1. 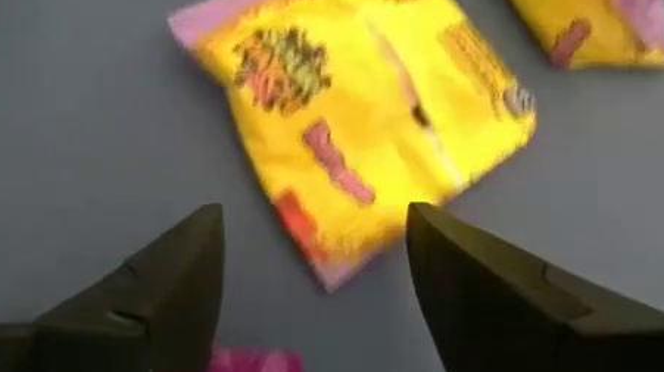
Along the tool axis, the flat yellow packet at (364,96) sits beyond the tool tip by 2.0 cm.
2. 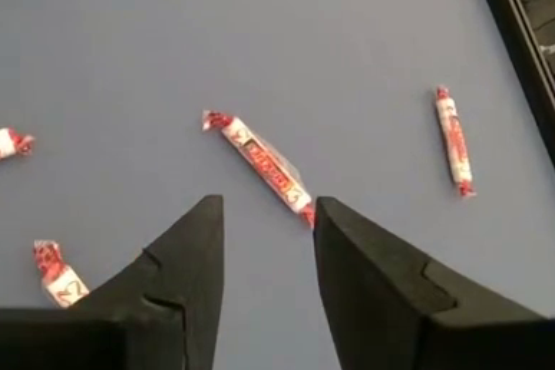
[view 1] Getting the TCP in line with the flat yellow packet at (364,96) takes 1.3 cm right and 2.5 cm up.
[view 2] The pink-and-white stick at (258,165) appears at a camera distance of 26.0 cm.
